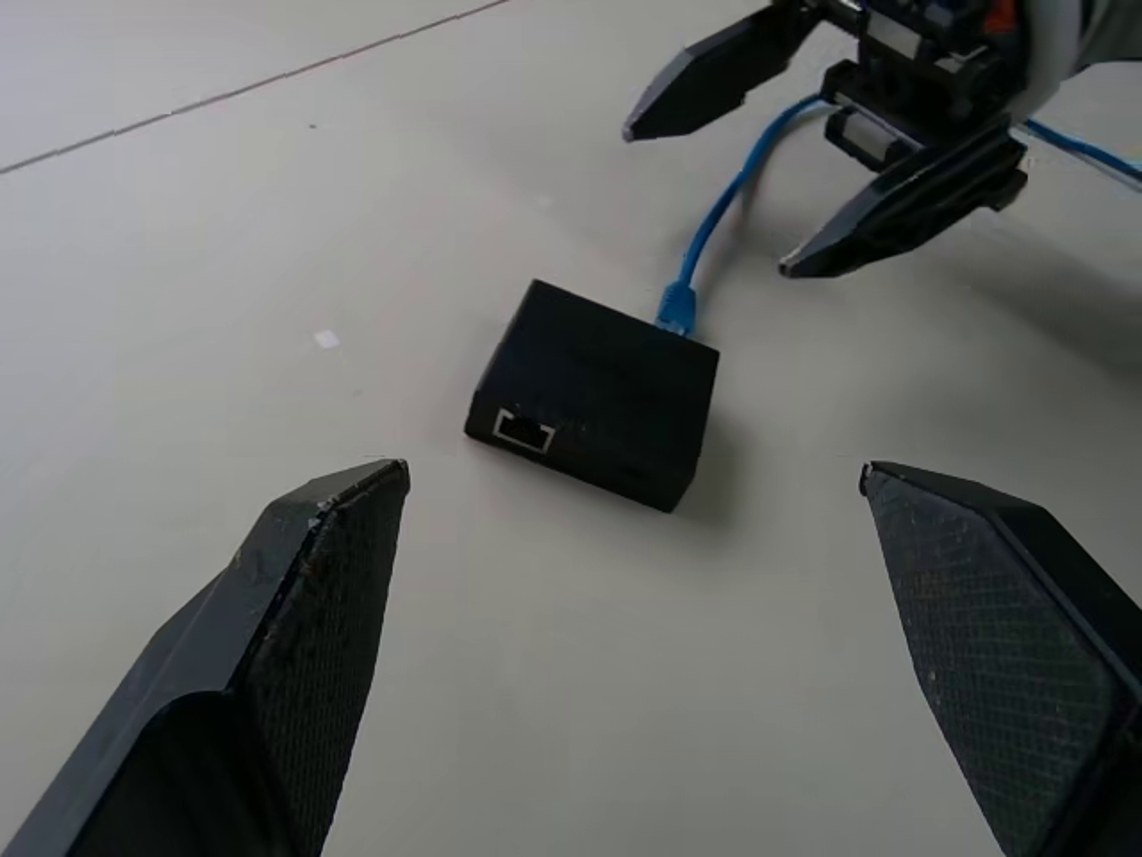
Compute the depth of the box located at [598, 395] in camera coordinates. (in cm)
18.0 cm.

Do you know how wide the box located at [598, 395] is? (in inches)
2.3 in.

